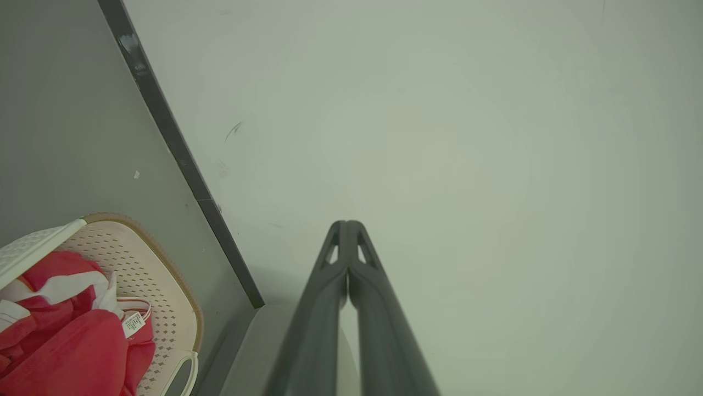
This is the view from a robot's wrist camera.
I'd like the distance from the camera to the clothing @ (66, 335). 296 mm
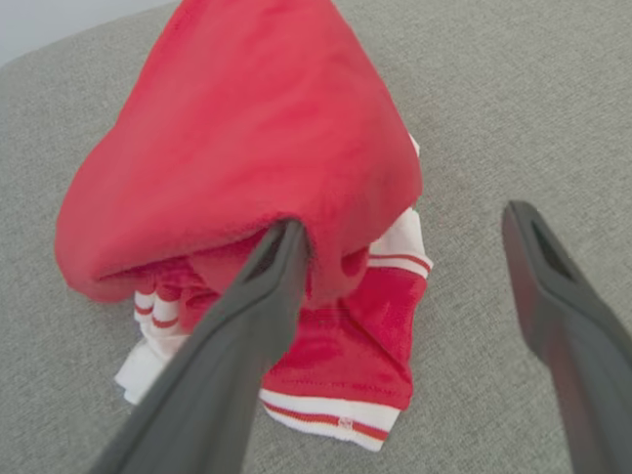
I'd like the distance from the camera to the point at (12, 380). 171 mm
